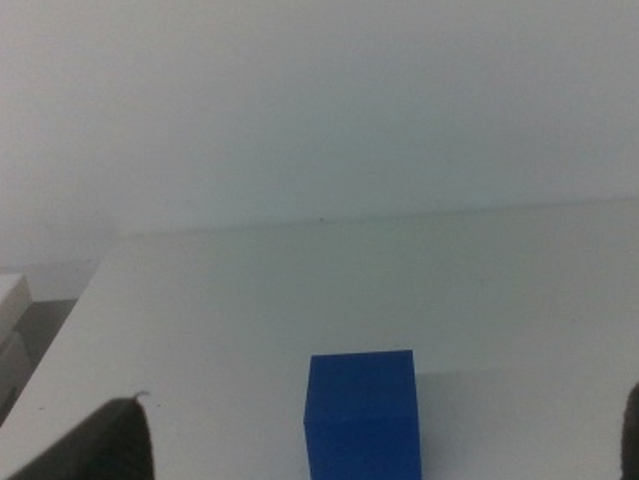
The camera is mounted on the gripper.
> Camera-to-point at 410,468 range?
Approximately 0.345 metres.
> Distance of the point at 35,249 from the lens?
The point at 35,249 sits about 0.660 metres away.
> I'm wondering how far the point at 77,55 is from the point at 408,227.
0.280 metres or so.
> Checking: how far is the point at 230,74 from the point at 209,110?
0.033 metres
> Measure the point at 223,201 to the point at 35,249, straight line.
roughly 0.165 metres
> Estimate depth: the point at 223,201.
Around 0.633 metres.
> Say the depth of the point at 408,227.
It's roughly 0.616 metres from the lens.
